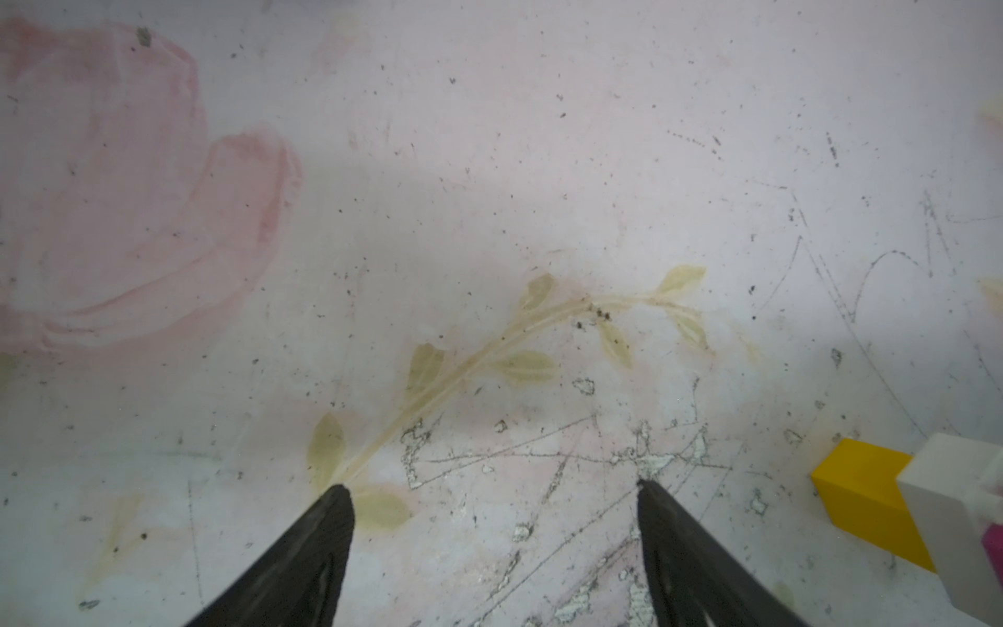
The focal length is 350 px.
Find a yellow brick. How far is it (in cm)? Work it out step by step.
Position in the image: (858, 471)
Opposite edges: (865, 539), (906, 454)
Apparent span = √((906 - 865)² + (539 - 454)²) = 94 px
Real span ≈ 4.4 cm
Distance from the camera = focal length × real span / apparent span = 350 × 4.4 / 94 = 16.4 cm
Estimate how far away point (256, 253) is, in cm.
12.8
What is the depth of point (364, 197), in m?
0.138
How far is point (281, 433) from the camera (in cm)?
12.7
